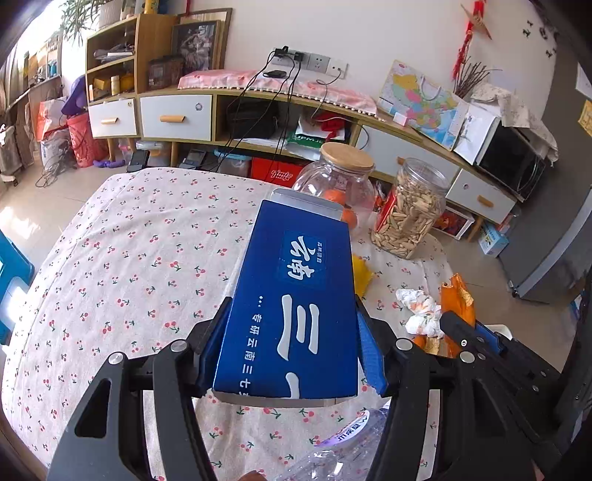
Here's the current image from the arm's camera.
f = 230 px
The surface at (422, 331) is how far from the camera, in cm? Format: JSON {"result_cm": 25.2}
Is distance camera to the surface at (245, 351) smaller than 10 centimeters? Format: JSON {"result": true}
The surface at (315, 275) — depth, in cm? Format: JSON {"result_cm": 11.0}
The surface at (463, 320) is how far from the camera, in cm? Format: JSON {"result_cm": 13.7}
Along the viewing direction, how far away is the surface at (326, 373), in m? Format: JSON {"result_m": 0.080}
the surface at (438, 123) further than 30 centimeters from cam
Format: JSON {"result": true}
